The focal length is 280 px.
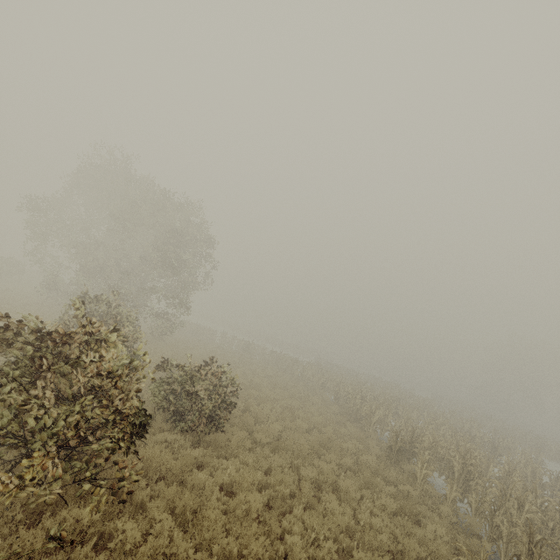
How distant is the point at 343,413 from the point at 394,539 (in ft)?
34.8

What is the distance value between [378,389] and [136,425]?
32181 mm

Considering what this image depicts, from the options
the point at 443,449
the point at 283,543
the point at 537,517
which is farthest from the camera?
the point at 443,449

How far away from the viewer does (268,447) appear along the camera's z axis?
10453mm

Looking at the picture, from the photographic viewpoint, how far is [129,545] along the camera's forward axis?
4641mm

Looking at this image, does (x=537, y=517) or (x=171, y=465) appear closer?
(x=171, y=465)

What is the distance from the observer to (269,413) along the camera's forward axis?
13.5 meters

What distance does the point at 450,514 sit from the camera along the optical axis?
9.11m

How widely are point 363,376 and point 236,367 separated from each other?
23417 mm

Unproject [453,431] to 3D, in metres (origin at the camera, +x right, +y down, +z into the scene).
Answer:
(10.74, 9.39, 17.31)

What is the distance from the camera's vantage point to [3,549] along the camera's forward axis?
13.9 feet

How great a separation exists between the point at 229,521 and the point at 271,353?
83.7 feet

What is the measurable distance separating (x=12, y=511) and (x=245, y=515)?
14.2 ft

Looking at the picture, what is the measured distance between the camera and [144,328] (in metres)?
26.2

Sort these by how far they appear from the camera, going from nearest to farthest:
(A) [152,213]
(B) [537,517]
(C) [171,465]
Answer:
(C) [171,465] < (B) [537,517] < (A) [152,213]

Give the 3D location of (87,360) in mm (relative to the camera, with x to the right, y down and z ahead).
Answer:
(-3124, 1302, 4555)

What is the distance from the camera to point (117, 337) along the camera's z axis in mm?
6344

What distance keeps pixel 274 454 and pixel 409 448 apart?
7.56 meters

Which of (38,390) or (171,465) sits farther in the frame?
(171,465)

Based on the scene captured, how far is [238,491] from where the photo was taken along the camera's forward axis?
705cm

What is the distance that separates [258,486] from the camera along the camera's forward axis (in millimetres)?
7941

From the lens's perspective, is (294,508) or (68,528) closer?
(68,528)

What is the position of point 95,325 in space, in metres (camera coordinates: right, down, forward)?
(-3.39, 0.83, 5.16)
